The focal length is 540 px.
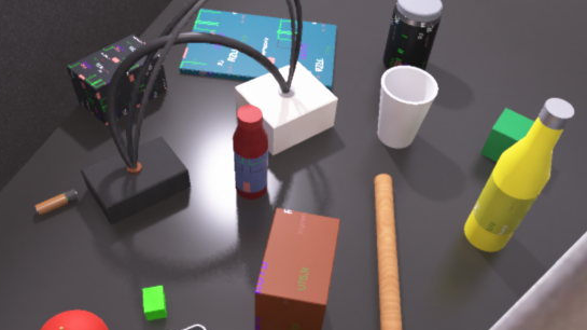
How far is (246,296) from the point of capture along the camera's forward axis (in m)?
0.646

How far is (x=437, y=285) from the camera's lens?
66.7cm

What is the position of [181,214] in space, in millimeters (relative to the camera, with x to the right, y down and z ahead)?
(-147, 65, 720)

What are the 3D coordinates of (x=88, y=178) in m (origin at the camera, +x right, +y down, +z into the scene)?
(-0.257, 0.018, 0.703)

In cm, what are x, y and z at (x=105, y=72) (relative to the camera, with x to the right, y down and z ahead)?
(-26.3, -12.8, 78.9)

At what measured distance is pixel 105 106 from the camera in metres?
0.796

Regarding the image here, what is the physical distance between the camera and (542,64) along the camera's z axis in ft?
3.221

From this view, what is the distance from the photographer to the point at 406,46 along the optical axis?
2.895 feet

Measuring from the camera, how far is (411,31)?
860 mm

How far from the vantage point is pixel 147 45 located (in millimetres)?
644

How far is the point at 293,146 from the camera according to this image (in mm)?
812

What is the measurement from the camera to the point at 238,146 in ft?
2.202
